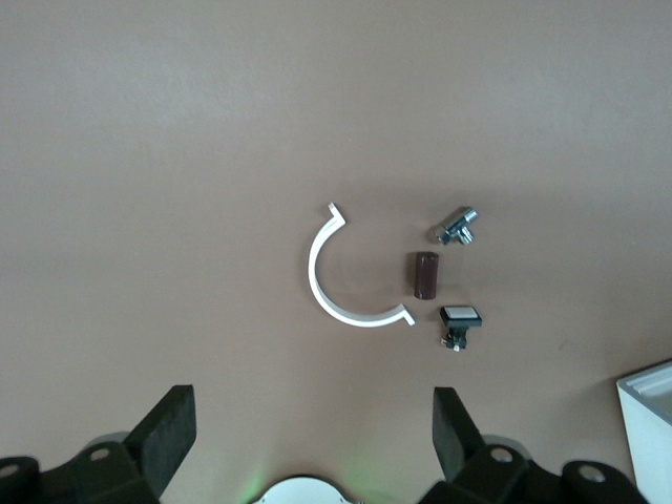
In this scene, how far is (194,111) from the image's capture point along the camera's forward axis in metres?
0.491

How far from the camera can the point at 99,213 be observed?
51.9cm

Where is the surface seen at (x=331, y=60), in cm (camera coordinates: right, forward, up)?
(-1.0, 48.4, 23.4)

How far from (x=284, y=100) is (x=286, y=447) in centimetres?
51.2

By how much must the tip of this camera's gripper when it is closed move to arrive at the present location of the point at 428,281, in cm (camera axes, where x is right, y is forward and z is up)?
(13.1, 38.2, 2.8)

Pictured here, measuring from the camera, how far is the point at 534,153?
0.529 m

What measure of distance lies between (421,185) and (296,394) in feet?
1.164

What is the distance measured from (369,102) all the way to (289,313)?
29.9 centimetres

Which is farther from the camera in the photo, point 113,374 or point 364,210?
point 113,374

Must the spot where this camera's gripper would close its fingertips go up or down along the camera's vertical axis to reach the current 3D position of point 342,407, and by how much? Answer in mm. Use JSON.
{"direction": "down", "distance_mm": 170}

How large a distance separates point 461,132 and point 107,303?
1.719 ft

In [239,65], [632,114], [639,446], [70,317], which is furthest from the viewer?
[639,446]

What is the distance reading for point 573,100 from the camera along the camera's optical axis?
512 mm

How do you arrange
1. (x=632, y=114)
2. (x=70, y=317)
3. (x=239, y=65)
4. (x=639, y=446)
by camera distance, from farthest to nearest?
(x=639, y=446) → (x=70, y=317) → (x=632, y=114) → (x=239, y=65)

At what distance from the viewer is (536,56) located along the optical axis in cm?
49.5

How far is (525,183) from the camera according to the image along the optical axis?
1.769 ft

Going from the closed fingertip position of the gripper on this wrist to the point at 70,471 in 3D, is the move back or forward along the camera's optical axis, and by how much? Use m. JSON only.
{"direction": "back", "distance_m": 0.062}

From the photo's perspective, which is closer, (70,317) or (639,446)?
(70,317)

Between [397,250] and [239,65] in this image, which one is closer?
[239,65]

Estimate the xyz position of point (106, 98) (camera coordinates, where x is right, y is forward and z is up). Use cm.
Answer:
(-27.8, 48.1, 18.9)

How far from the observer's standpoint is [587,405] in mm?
648

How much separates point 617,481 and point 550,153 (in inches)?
20.45

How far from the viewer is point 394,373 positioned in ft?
2.000

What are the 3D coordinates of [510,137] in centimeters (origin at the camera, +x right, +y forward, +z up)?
(22.1, 52.1, 15.4)

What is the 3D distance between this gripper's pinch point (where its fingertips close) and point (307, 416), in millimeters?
495

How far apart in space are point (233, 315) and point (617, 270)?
0.554 meters

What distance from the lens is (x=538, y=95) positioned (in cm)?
50.8
